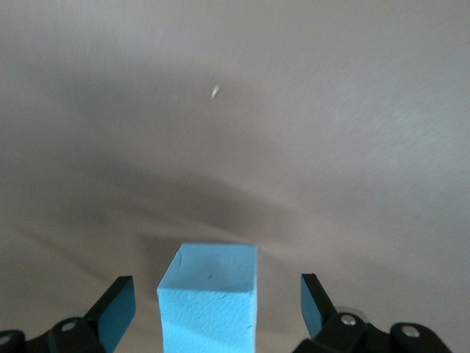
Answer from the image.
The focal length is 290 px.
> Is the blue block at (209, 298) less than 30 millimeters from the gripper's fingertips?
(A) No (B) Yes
B
